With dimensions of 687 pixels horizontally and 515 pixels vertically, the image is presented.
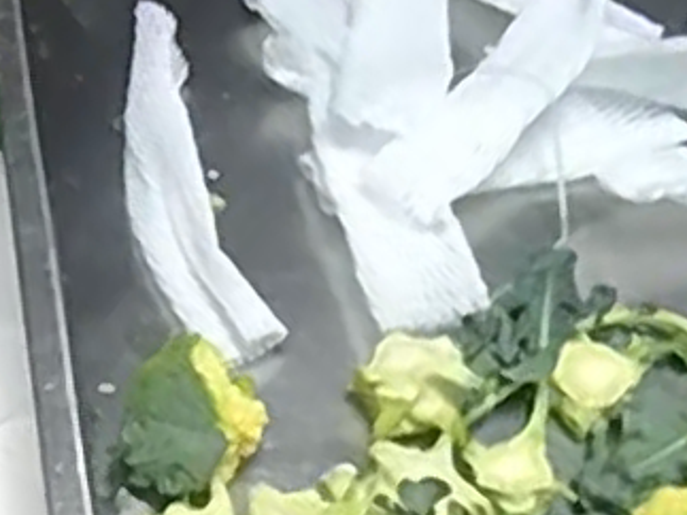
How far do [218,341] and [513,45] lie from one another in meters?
0.27

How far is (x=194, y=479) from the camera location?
1.886 feet

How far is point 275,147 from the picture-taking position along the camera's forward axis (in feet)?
2.55

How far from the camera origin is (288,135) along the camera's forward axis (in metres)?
0.78

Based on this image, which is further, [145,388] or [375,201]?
[375,201]

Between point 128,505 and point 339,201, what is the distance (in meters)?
0.22

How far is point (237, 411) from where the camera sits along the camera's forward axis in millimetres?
599

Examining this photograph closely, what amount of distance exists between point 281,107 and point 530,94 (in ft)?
0.53

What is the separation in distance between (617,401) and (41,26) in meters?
0.43

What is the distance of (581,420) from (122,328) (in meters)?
0.25

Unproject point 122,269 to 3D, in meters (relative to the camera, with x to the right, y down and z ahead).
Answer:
(-0.127, 0.007, 0.687)

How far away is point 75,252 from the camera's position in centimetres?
68.9

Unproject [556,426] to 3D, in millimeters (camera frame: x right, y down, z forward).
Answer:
(113, 91, 656)

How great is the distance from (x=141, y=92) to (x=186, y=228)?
0.09 m

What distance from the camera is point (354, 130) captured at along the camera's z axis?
704 millimetres

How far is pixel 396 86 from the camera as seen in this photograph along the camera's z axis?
0.73m

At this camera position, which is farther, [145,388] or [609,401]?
[609,401]

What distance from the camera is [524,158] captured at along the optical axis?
2.469ft

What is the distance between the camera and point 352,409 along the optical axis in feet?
2.17

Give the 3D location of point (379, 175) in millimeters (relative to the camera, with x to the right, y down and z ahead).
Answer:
(20, -46, 703)
